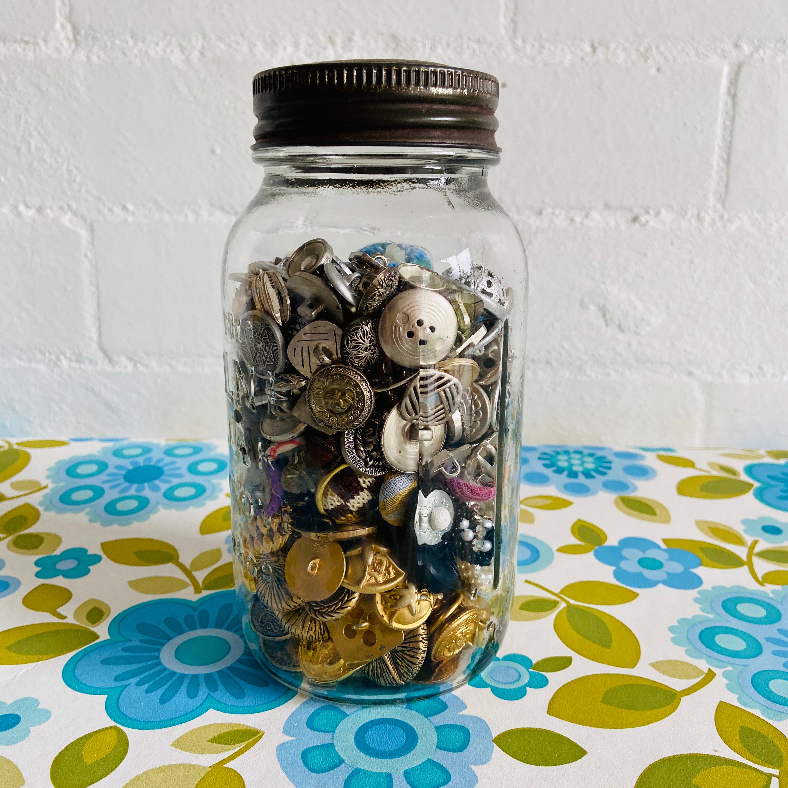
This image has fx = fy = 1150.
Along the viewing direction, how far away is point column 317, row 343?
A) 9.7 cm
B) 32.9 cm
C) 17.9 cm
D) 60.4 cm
B)
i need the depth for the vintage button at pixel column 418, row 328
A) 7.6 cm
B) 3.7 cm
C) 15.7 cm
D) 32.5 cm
D)
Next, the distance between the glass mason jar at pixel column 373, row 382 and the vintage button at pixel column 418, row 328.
2.1 cm
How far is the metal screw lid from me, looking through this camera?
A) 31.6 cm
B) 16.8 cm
A)
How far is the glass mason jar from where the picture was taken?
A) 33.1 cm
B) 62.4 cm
A)
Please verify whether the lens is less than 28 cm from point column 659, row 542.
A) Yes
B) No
B)
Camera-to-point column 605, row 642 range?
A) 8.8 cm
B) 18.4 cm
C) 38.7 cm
C)
